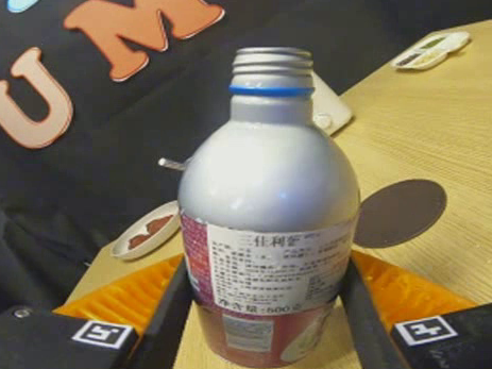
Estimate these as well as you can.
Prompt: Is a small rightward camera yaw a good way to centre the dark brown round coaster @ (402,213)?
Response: yes

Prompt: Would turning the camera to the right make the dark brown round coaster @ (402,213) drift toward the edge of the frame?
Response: no

